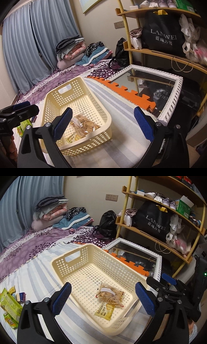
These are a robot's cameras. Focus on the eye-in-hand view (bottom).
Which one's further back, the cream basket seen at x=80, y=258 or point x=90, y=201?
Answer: point x=90, y=201
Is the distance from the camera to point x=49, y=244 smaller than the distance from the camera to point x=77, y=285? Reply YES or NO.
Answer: NO
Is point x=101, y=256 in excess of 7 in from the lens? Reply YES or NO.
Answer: YES
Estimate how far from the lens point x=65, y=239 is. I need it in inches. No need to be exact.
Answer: 29 in
